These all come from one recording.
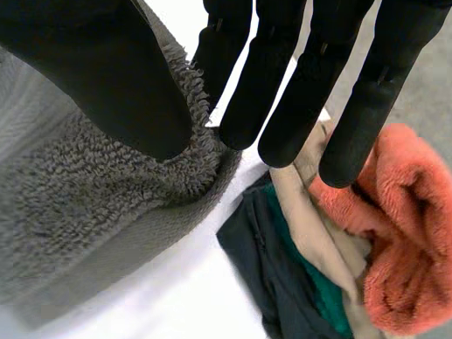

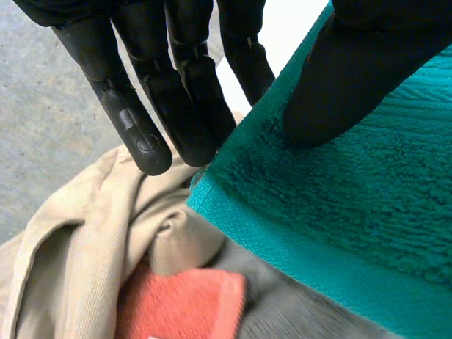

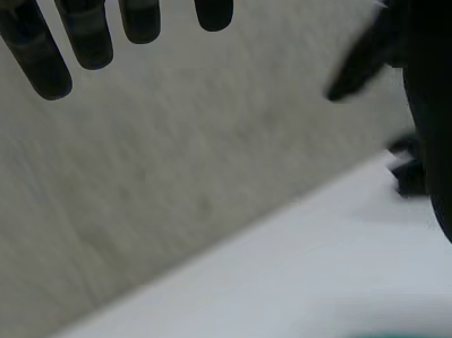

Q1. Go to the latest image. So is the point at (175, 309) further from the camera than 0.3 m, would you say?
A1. yes

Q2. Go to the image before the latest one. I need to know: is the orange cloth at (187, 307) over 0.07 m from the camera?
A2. yes

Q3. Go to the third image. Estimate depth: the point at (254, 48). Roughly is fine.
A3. about 0.81 m

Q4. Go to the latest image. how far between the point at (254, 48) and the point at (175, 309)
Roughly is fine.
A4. about 0.48 m

